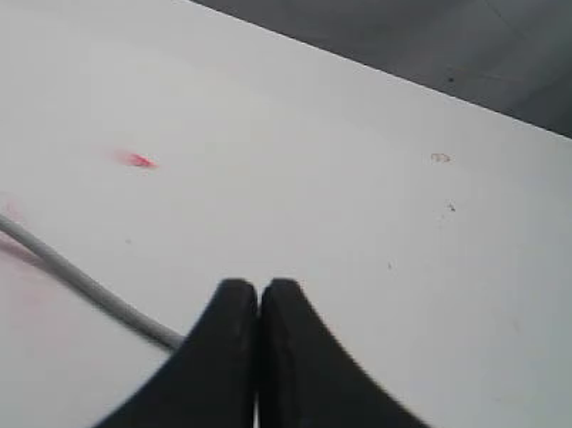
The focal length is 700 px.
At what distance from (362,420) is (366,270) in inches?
14.17

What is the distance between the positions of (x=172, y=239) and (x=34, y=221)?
7.7 centimetres

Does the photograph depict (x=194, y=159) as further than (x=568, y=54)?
No

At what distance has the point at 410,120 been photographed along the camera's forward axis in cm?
61.1

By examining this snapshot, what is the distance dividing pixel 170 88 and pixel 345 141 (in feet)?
0.470

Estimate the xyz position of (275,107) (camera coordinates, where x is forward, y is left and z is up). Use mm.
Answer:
(562, 9, 86)

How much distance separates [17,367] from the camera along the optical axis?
0.310 m

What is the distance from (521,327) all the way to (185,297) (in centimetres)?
20.3

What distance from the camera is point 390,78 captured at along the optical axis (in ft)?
2.200

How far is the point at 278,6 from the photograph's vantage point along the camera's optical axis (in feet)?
3.270

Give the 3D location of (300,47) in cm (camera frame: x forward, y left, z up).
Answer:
(67.0, -1.5, 16.1)

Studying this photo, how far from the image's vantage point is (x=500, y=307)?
44.2 cm

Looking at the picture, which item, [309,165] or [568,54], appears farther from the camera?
[568,54]

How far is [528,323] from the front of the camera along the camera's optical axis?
0.438 metres

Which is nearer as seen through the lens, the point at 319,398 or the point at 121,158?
the point at 319,398

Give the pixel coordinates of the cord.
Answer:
(74,275)

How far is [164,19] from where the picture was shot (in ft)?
2.087

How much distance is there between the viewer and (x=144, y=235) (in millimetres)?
400
